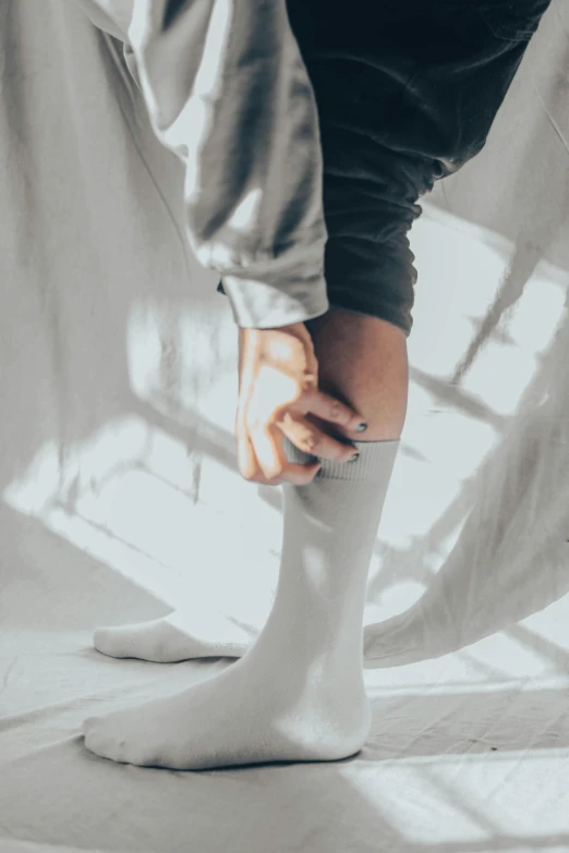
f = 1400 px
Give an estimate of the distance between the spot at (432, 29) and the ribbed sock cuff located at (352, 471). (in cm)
37.8cm
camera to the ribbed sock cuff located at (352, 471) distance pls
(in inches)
48.5in
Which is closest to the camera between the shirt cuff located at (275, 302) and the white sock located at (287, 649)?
the shirt cuff
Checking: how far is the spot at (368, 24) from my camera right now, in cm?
112.9cm
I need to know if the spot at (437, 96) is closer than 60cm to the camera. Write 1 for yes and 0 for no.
0
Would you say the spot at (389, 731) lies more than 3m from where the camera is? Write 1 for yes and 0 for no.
0
